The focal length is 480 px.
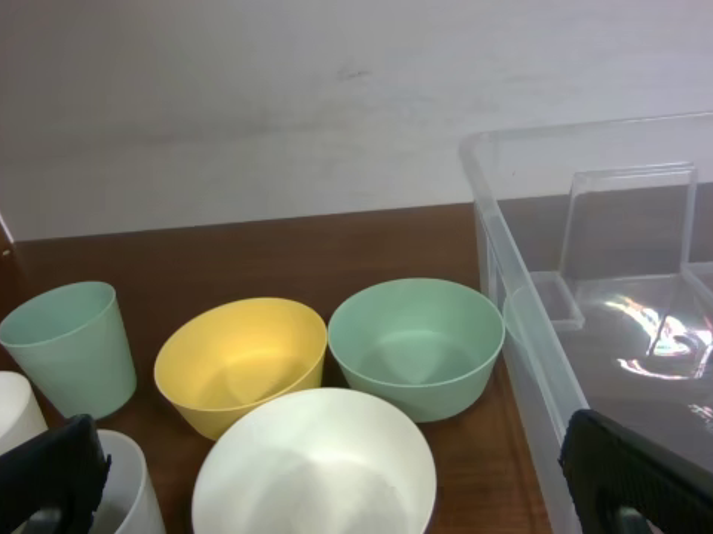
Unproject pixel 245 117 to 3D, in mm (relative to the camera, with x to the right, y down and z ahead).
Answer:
(-135, -181, 581)

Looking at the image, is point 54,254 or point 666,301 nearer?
point 666,301

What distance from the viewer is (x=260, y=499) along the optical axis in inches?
10.50

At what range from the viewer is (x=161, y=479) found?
29.6cm

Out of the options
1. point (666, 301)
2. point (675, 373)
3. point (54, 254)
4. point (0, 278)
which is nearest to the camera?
point (675, 373)

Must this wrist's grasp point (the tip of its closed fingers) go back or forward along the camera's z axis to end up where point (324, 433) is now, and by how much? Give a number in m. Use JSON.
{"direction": "forward", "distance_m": 0.190}

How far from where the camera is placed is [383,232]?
567mm

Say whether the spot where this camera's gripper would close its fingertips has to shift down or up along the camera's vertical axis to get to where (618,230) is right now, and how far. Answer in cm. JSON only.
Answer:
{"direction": "up", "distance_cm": 6.5}

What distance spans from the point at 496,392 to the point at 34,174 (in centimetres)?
64.6

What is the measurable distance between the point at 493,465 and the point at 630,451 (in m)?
0.23

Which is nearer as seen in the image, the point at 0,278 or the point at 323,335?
the point at 323,335

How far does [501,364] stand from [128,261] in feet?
1.48

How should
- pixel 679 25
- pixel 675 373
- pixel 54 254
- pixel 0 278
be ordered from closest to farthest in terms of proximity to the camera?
pixel 675 373, pixel 679 25, pixel 0 278, pixel 54 254

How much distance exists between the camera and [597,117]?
0.56 meters

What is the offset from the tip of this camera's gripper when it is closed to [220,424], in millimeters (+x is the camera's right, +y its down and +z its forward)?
(-77, 61, 190)

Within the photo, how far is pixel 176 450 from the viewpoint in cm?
31.5

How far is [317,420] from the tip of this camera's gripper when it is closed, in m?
0.20

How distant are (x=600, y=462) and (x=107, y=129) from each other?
0.66 meters

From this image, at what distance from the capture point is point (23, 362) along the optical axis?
11.99 inches

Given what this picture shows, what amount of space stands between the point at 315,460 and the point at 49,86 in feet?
1.87

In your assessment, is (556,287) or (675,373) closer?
(675,373)

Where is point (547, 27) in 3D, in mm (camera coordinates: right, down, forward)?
(203, -255, 518)

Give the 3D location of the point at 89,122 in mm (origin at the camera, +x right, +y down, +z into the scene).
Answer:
(-337, -183, 594)

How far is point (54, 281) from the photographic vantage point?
0.56 meters

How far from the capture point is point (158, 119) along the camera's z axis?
23.16 inches

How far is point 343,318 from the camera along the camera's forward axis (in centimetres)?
35.8

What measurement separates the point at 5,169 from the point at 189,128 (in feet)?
0.90
